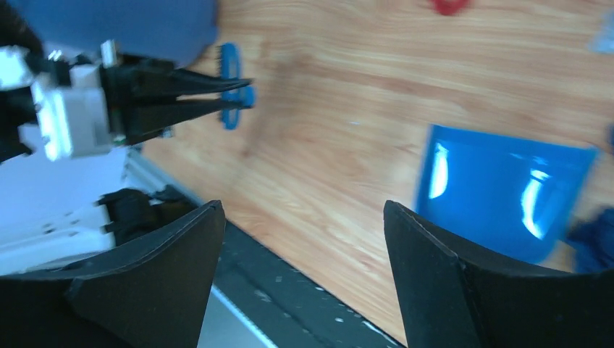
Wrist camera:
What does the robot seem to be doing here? A robot arm seems to be handling or reaching for objects on a table.
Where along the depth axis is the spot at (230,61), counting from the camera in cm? 35.5 centimetres
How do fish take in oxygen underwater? Most fish use their gills to take in oxygen from the water.
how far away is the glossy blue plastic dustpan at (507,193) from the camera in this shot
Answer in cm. 28.1 centimetres
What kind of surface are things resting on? A wood-grain tabletop
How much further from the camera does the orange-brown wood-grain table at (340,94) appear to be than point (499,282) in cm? 33.9 centimetres
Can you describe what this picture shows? A wrist camera looks past two dark gripper fingers at a wood-grain surface with a shiny blue plastic object on it, while another black and white robot gripper reaches in from the left near a small blue item.
